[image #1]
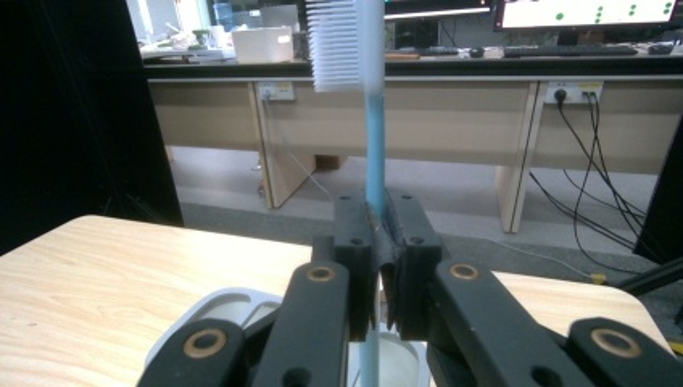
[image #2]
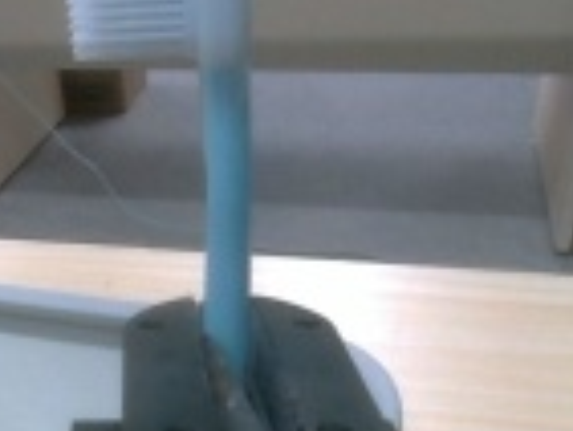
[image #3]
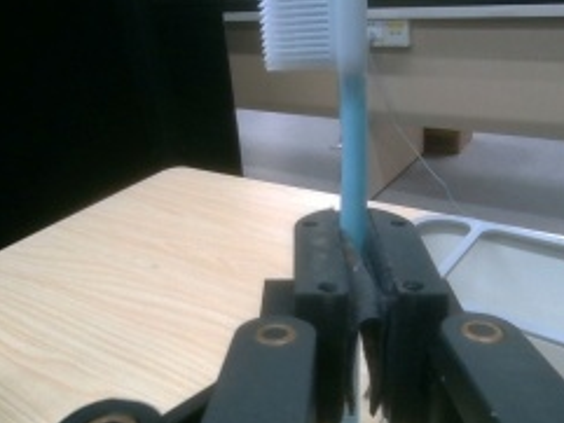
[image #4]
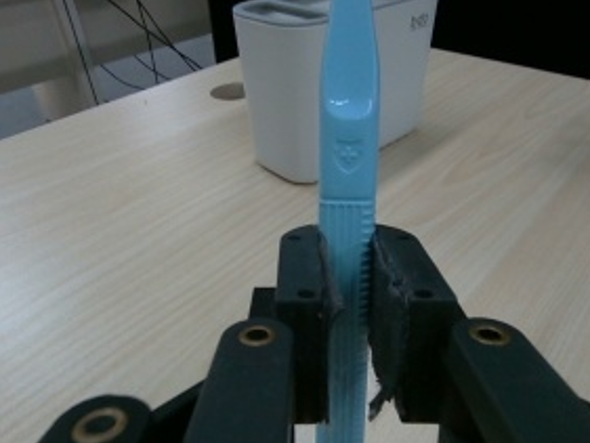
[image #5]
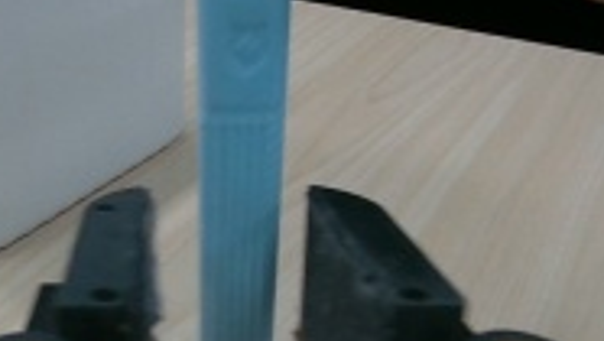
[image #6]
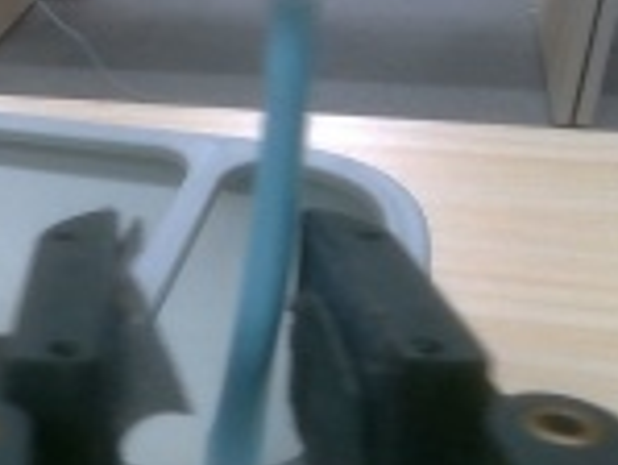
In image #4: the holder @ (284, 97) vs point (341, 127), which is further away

holder @ (284, 97)

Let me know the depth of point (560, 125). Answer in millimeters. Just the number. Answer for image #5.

390

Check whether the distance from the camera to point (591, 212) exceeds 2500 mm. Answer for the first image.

No.

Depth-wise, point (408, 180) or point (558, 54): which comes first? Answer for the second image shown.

point (558, 54)

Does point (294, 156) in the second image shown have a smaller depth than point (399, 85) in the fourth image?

No.

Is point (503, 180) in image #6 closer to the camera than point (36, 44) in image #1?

Yes.

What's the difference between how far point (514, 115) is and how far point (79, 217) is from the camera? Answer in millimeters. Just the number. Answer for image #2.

362

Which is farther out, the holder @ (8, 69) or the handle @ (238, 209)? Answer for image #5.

holder

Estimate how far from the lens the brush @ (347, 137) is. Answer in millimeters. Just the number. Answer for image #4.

83

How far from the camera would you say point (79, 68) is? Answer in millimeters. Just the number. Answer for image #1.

1163

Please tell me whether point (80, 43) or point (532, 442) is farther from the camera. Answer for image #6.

point (80, 43)

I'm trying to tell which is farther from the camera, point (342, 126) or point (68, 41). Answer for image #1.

point (342, 126)

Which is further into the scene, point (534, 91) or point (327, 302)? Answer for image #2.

point (534, 91)

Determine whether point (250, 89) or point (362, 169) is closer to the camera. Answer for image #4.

point (362, 169)

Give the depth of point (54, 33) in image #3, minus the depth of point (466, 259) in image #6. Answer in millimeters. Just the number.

964

